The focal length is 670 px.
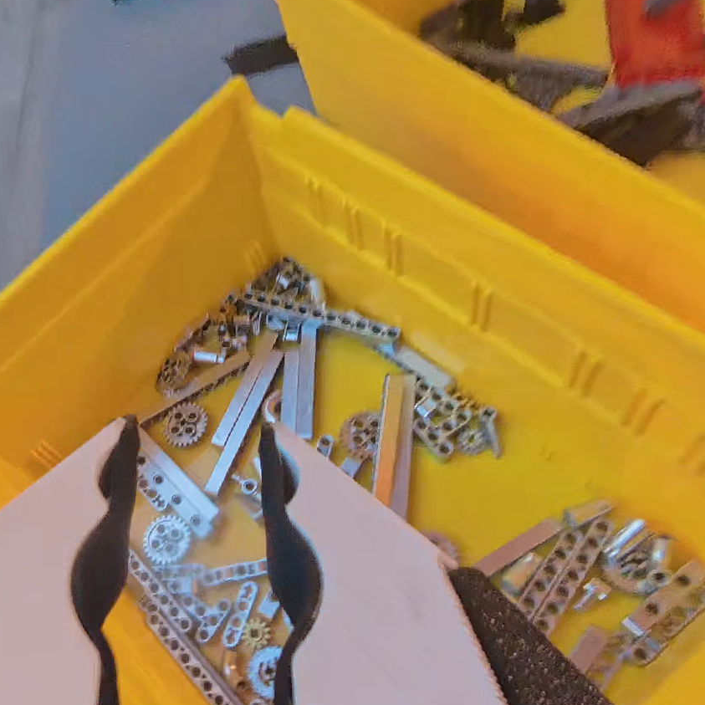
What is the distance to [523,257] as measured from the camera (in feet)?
0.846

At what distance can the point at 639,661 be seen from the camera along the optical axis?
26.4cm

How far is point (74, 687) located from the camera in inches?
2.55

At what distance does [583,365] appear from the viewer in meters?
0.268

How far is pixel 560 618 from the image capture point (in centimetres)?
27.9

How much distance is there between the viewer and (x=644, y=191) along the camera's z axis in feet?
0.871

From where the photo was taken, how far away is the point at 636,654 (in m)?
0.267
